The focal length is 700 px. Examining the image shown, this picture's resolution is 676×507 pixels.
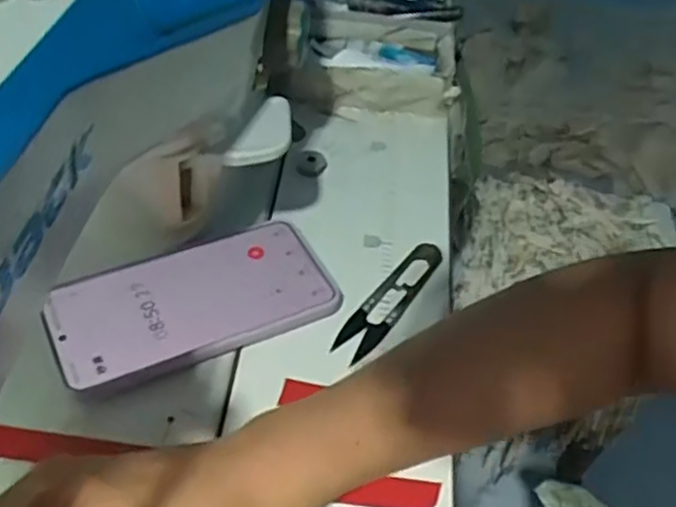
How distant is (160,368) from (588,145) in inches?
66.47

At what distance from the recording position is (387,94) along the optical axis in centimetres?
53.9

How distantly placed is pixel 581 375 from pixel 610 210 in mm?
697

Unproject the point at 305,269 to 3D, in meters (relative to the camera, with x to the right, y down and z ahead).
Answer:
(-0.020, 0.010, 0.419)

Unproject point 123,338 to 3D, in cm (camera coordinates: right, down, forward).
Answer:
(-11.5, 4.5, 36.8)

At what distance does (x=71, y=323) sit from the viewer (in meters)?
0.369

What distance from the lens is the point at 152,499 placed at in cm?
24.7

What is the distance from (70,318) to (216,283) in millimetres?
83

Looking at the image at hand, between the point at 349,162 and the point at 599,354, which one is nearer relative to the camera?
the point at 599,354

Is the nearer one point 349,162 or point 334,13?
point 349,162

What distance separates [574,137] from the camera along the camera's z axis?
186.1 cm

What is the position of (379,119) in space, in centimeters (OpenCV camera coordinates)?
(3.2, -10.5, 54.5)

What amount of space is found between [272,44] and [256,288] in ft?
0.461

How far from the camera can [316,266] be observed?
1.392ft

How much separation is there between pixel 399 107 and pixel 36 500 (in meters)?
0.398

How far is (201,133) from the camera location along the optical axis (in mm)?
359

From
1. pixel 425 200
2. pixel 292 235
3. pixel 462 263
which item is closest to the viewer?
pixel 292 235

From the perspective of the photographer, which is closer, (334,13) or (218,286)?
(218,286)

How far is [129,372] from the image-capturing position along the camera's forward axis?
35.6 cm

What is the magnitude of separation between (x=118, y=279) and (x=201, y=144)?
9.5cm

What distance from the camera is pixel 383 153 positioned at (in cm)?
52.6

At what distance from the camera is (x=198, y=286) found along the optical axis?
399mm

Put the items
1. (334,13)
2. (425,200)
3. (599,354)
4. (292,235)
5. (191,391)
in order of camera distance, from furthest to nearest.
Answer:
1. (334,13)
2. (425,200)
3. (292,235)
4. (191,391)
5. (599,354)
